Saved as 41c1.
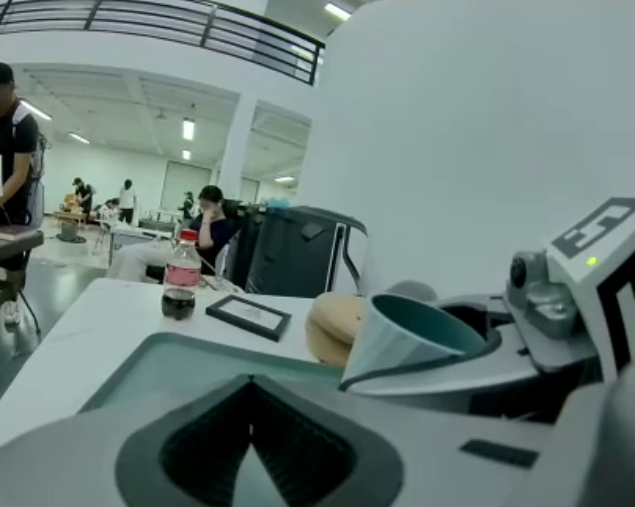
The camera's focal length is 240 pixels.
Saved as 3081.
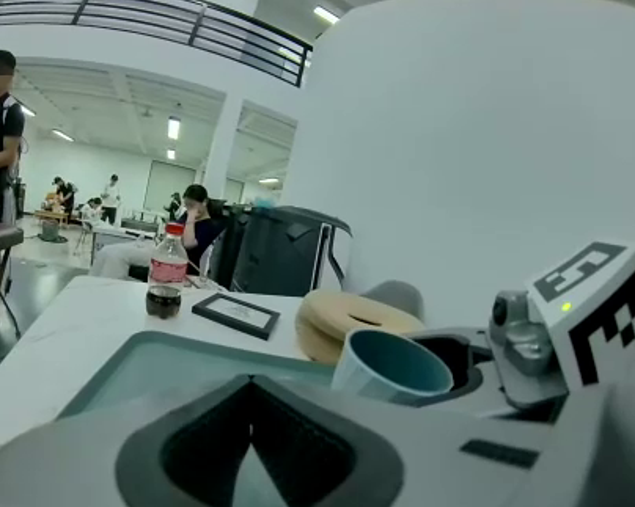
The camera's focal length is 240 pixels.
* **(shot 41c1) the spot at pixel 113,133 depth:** 3.35 m
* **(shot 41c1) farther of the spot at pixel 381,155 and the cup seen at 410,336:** the spot at pixel 381,155
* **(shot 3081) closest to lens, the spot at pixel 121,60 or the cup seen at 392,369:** the cup seen at 392,369
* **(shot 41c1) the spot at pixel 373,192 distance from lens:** 1.87 m
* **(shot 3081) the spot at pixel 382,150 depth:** 1.75 m
